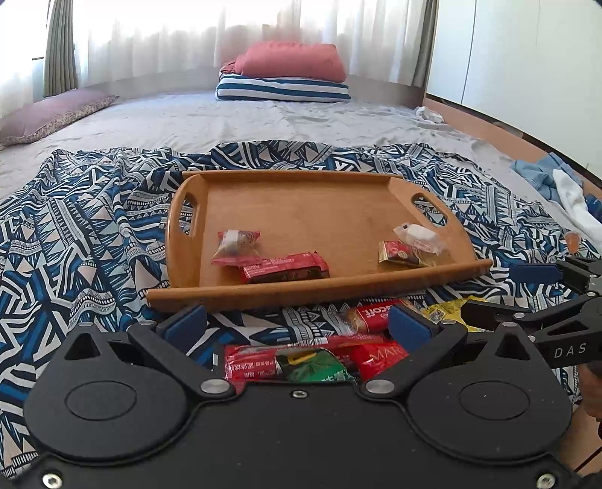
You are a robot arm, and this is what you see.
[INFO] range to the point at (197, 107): 950 mm
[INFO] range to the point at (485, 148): 889 mm
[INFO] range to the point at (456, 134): 992 mm
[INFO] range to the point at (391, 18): 1256 mm
